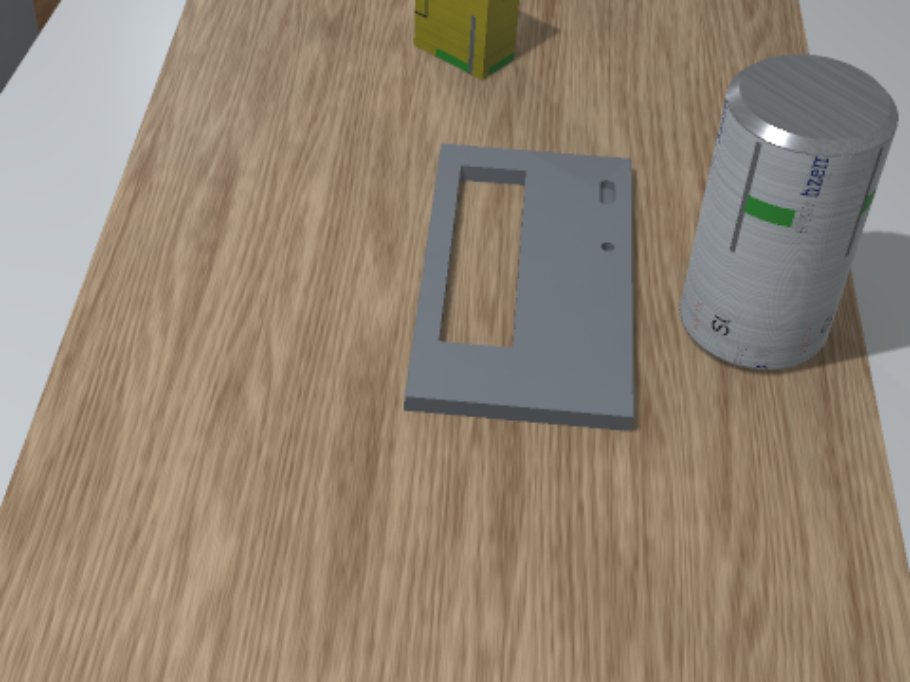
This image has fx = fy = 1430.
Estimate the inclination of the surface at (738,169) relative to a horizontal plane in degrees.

90 deg

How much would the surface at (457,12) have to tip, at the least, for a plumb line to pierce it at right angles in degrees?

90 deg

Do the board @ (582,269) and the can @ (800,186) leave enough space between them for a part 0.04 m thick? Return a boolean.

false

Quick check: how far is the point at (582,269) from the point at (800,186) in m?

0.13 m

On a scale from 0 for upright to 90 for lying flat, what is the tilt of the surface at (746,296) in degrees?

0 deg

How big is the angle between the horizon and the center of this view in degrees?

44 deg

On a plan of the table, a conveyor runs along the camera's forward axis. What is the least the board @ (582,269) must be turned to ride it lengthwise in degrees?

2 deg

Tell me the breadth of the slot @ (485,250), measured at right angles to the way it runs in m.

0.03 m

